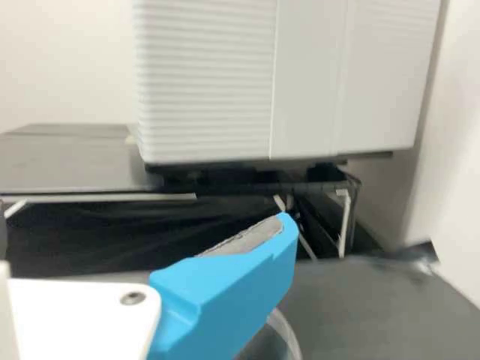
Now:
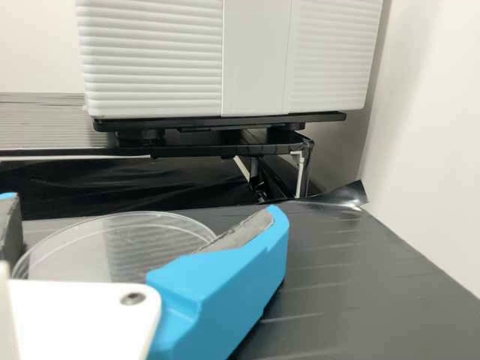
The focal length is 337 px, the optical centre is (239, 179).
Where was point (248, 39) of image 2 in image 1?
[298, 85]
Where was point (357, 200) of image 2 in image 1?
[423, 259]
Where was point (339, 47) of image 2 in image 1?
[388, 89]
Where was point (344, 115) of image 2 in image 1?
[391, 152]
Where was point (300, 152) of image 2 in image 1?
[346, 192]
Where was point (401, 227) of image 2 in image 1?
[457, 274]
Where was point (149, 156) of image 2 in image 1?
[194, 195]
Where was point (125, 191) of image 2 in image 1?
[162, 222]
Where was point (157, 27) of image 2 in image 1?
[211, 77]
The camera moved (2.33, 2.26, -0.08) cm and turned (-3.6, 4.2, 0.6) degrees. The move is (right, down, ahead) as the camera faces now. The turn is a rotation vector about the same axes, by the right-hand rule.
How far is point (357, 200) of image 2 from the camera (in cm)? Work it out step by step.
Same point in image 1: (423, 259)
Lens distortion: small
Without the rotation = (423, 259) rotated by (3.6, -4.2, -0.6) degrees = (391, 233)
Disparity in x = 391 - 357 = 34 px
Pixels from centre = 391 - 239 = 152 px
Depth = (focal length · move right - pixels from centre · move ahead) / disparity = (337 · 2.33 - 152 · (-0.08)) / 34 = (785.21 - (-12.16)) / 34 = 797.37 / 34 = 23.5 cm
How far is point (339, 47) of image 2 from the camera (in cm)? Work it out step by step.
Same point in image 1: (388, 89)
Lens distortion: small
Without the rotation = (388, 89) rotated by (3.6, -4.2, -0.6) degrees = (361, 67)
Disparity in x = 361 - 339 = 22 px
Pixels from centre = 361 - 239 = 122 px
Depth = (focal length · move right - pixels from centre · move ahead) / disparity = (337 · 2.33 - 122 · (-0.08)) / 22 = (785.21 - (-9.76)) / 22 = 794.97 / 22 = 36.1 cm
